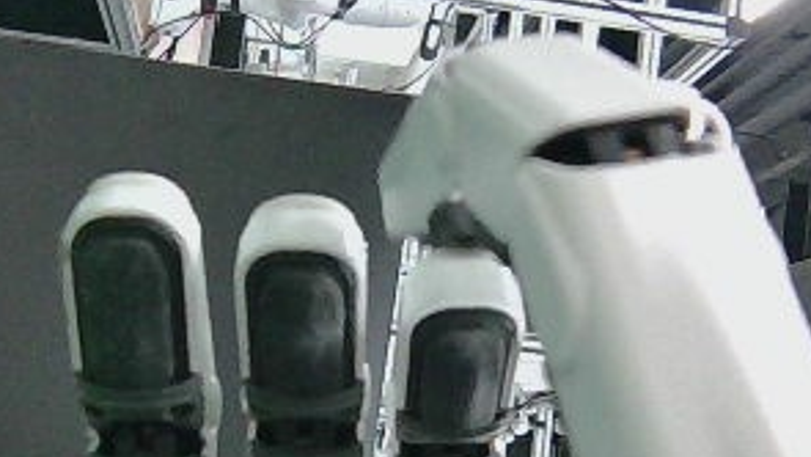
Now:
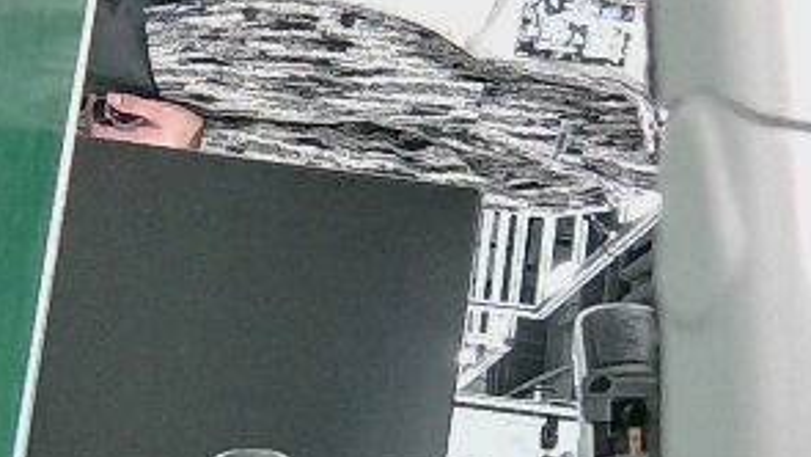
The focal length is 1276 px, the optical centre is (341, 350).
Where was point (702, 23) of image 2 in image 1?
moved
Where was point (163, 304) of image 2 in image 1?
hidden
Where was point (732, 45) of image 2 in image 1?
moved
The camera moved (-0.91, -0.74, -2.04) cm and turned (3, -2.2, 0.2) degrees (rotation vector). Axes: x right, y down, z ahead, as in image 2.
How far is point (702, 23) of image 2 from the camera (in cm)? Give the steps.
In image 1: it moved, so can't triangulate
Estimated depth ≈ 7.8 cm
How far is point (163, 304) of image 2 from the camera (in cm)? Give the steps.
In image 1: hidden, so can't triangulate
Estimated depth ≈ 59.0 cm
